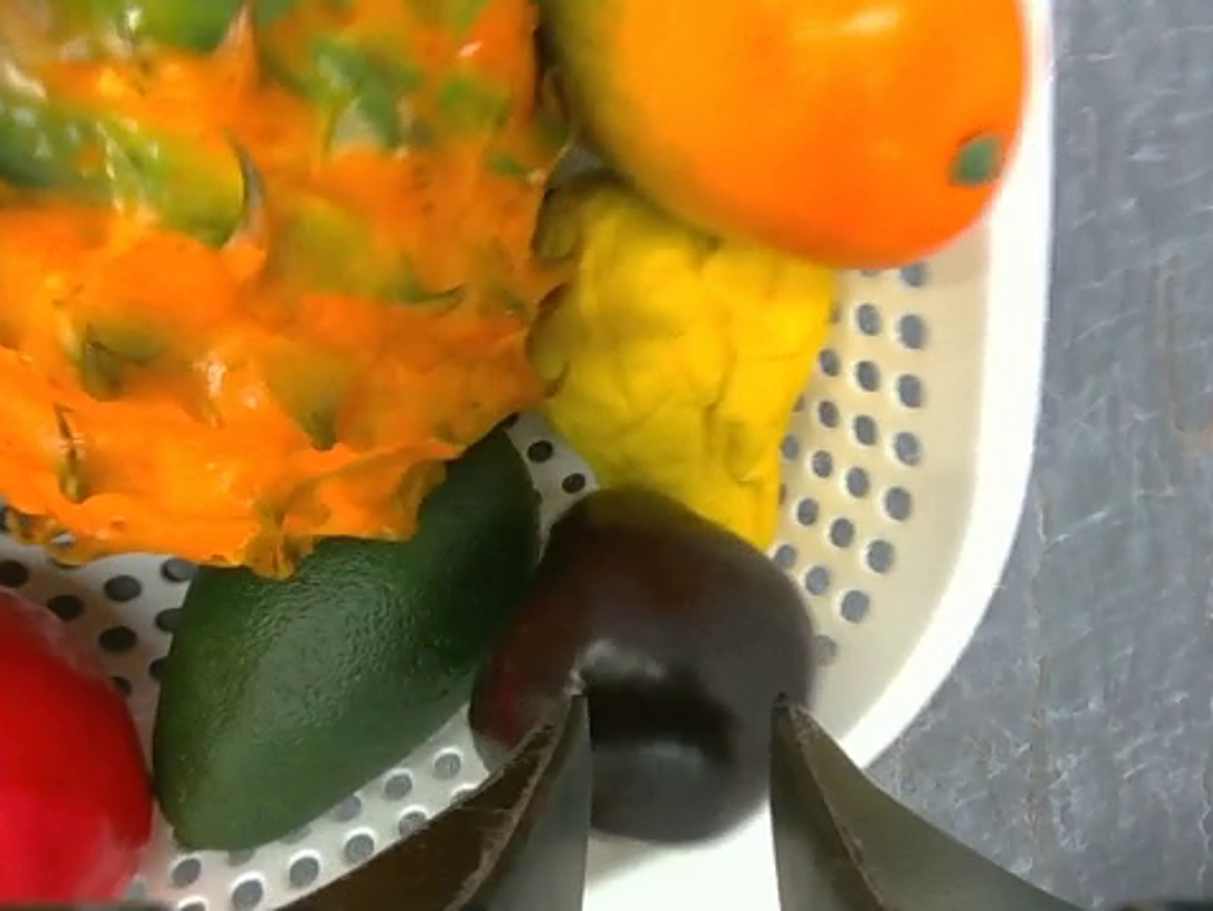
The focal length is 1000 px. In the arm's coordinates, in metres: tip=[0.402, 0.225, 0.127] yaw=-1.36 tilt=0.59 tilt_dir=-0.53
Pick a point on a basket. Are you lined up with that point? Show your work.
Basket: pixel (914, 423)
Going straight down, the gripper lands at: (649, 699)
Offset right in the image: about 0.068 m
Offset up in the image: about 0.029 m
Image right, in the arm's axes = (cos(yaw), sin(yaw)) = (cos(-1.36), sin(-1.36)) = (0.209, -0.978)
Image up, in the arm's axes = (-sin(yaw), cos(yaw)) = (0.978, 0.209)
Move = offset right * image right + offset up * image up = 0.068 * (0.209, -0.978) + 0.029 * (0.978, 0.209) = (0.043, -0.060) m
New position = tip + move = (0.402, 0.225) + (0.043, -0.060) = (0.445, 0.165) m
Distance to move = sqrt(0.043^2 + (-0.060)^2) = 0.074 m
Lined up (within 0.02 m)? 0.074 >= 0.02, so no
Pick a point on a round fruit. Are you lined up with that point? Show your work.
Round fruit: pixel (825, 123)
Going straight down, the gripper lands at: (649, 699)
Offset right in the image: about 0.020 m
Offset up in the image: about 0.083 m
Image right, in the arm's axes = (cos(yaw), sin(yaw)) = (cos(-1.36), sin(-1.36)) = (0.209, -0.978)
Image up, in the arm's axes = (-sin(yaw), cos(yaw)) = (0.978, 0.209)
Move = offset right * image right + offset up * image up = 0.020 * (0.209, -0.978) + 0.083 * (0.978, 0.209) = (0.085, -0.002) m
New position = tip + move = (0.402, 0.225) + (0.085, -0.002) = (0.487, 0.223) m
Distance to move = sqrt(0.085^2 + (-0.002)^2) = 0.085 m
Lined up (within 0.02 m)? 0.085 >= 0.02, so no
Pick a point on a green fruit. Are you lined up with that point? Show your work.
Green fruit: pixel (303, 683)
Going straight down, the gripper lands at: (649, 699)
Offset right in the image: about -0.051 m
Offset up in the image: about -0.008 m
Image right, in the arm's axes = (cos(yaw), sin(yaw)) = (cos(-1.36), sin(-1.36)) = (0.209, -0.978)
Image up, in the arm's axes = (-sin(yaw), cos(yaw)) = (0.978, 0.209)
Move = offset right * image right + offset up * image up = -0.051 * (0.209, -0.978) + (-0.008) * (0.978, 0.209) = (-0.018, 0.048) m
New position = tip + move = (0.402, 0.225) + (-0.018, 0.048) = (0.384, 0.273) m
Distance to move = sqrt((-0.018)^2 + 0.048^2) = 0.051 m
Lined up (within 0.02 m)? 0.051 >= 0.02, so no
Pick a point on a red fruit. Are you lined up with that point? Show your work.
Red fruit: pixel (16, 779)
Going straight down, the gripper lands at: (649, 699)
Offset right in the image: about -0.095 m
Offset up in the image: about -0.009 m
Image right, in the arm's axes = (cos(yaw), sin(yaw)) = (cos(-1.36), sin(-1.36)) = (0.209, -0.978)
Image up, in the arm's axes = (-sin(yaw), cos(yaw)) = (0.978, 0.209)
Move = offset right * image right + offset up * image up = -0.095 * (0.209, -0.978) + (-0.009) * (0.978, 0.209) = (-0.029, 0.091) m
New position = tip + move = (0.402, 0.225) + (-0.029, 0.091) = (0.373, 0.316) m
Distance to move = sqrt((-0.029)^2 + 0.091^2) = 0.096 m
Lined up (within 0.02 m)? 0.096 >= 0.02, so no
